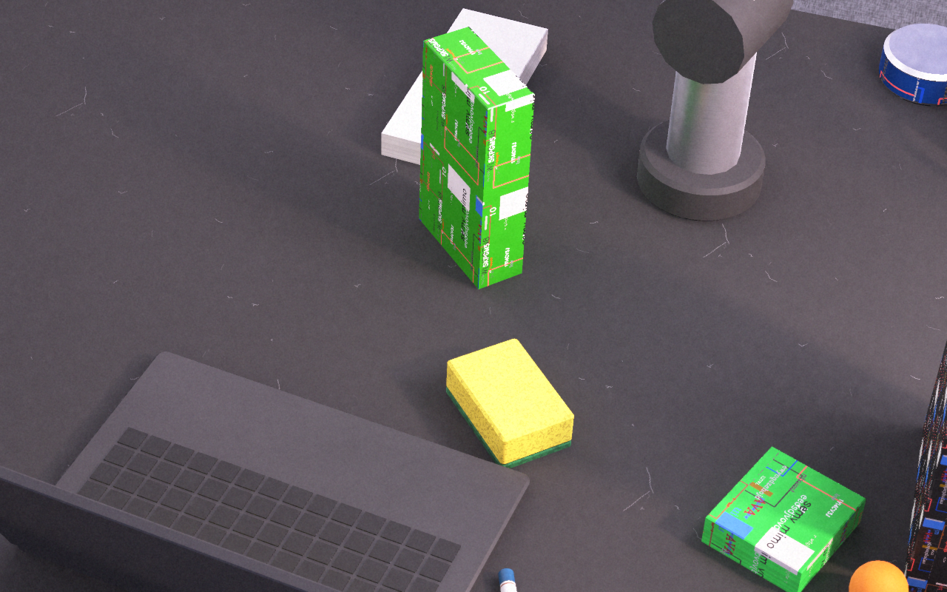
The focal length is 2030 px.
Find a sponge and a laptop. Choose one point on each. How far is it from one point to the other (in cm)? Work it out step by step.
Sponge: pixel (509, 404), depth: about 147.5 cm
Laptop: pixel (260, 496), depth: about 143.0 cm
Difference across the image: about 18.7 cm
Depth difference = 147.5 - 143.0 = 4.5 cm
Total distance = sqrt(difference across the image^2 + depth difference^2) = sqrt(18.7^2 + 4.5^2) = 19.2 cm
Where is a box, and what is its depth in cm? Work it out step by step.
Location: (474, 155)
Opposite edges: (473, 283), (479, 38)
Size in pixels = sqrt((479 - 473)^2 + (283 - 38)^2) = 245 px
Physical size: about 19.8 cm
Distance = focal length * physical size / size in pixels = 2030 * 19.8 / 245 = 164.1 cm
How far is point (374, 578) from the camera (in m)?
1.379
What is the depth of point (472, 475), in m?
1.452
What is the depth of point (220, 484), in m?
1.436
